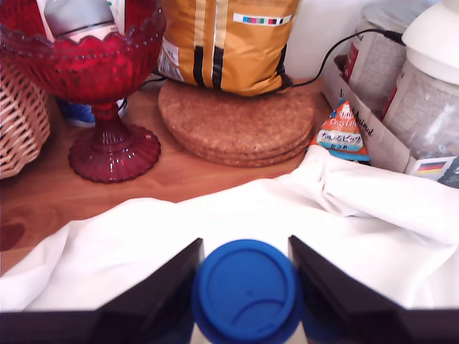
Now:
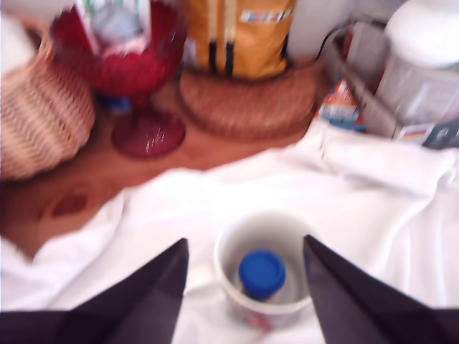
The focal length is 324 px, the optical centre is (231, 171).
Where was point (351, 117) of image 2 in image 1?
[353, 146]
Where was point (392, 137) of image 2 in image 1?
[404, 171]
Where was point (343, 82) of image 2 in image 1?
[346, 105]
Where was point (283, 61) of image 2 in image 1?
[279, 76]
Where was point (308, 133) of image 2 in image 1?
[304, 162]
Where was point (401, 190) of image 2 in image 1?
[419, 235]
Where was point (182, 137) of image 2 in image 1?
[155, 160]
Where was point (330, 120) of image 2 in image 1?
[330, 148]
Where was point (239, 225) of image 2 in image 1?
hidden
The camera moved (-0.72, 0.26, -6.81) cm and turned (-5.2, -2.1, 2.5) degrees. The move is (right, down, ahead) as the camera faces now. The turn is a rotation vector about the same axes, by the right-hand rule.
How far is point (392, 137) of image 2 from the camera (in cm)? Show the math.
Match in image 1: (404, 171)
Lens distortion: small
Without the rotation = (404, 171) rotated by (5.2, 2.1, -2.5) degrees = (420, 133)
Disparity in x = 420 - 392 = 28 px
Pixels from centre = 420 - 231 = 189 px
Depth = (focal length × move right - pixels from centre × move ahead) / disparity = (324 × (-0.72) - 189 × (-6.81)) / 28 = (-233.28 - (-1287.09)) / 28 = 1053.81 / 28 = 37.6 cm
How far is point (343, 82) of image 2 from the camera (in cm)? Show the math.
Match in image 1: (346, 105)
Lens distortion: small
Without the rotation = (346, 105) rotated by (5.2, 2.1, -2.5) degrees = (359, 67)
Disparity in x = 359 - 343 = 16 px
Pixels from centre = 359 - 231 = 128 px
Depth = (focal length × move right - pixels from centre × move ahead) / disparity = (324 × (-0.72) - 128 × (-6.81)) / 16 = (-233.28 - (-871.68)) / 16 = 638.4 / 16 = 39.9 cm
